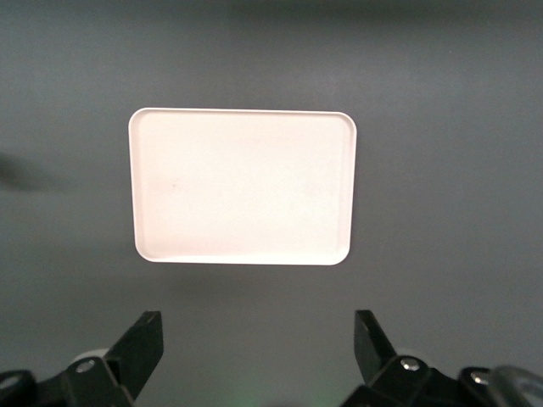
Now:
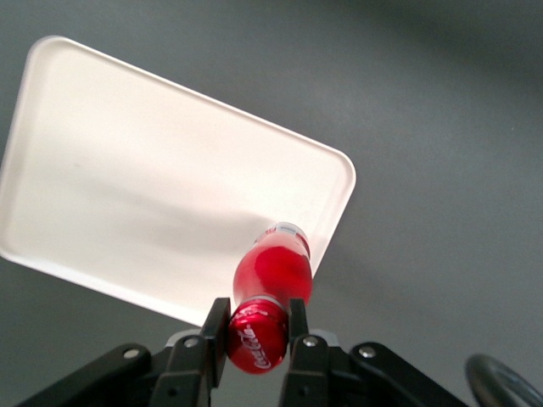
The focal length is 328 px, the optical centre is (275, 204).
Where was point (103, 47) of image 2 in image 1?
[168, 104]
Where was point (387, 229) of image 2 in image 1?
[390, 152]
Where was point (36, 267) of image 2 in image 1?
[171, 260]
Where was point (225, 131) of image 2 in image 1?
[259, 127]
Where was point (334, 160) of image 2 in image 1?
[336, 119]
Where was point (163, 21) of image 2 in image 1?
[198, 74]
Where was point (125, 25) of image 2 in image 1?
[177, 86]
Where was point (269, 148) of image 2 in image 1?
[291, 128]
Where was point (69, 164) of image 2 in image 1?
[170, 186]
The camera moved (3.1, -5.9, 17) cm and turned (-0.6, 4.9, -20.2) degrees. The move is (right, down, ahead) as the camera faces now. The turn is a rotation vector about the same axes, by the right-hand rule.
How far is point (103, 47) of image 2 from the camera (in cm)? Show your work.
Match in image 1: (168, 104)
Lens distortion: small
Without the rotation = (168, 104) rotated by (0.6, -4.9, 20.2) degrees = (180, 61)
Shift in x = 180 - 103 = 77 px
Pixels from centre = 180 - 275 = -95 px
Depth = (focal length * move right - pixels from centre * move ahead) / shift = (328 * 3.1 - (-95) * 17) / 77 = (1016.8 - (-1615)) / 77 = 2631.8 / 77 = 34.2 cm
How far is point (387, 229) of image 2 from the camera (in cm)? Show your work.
Match in image 1: (390, 152)
Lens distortion: small
Without the rotation = (390, 152) rotated by (0.6, -4.9, 20.2) degrees = (371, 187)
Shift in y = 187 - 229 = -42 px
Pixels from centre = 187 - 204 = -17 px
Depth = (focal length * move down - pixels from centre * move ahead) / shift = (328 * (-5.9) - (-17) * 17) / (-42) = (-1935.2 - (-289)) / (-42) = -1646.2 / (-42) = 39.2 cm
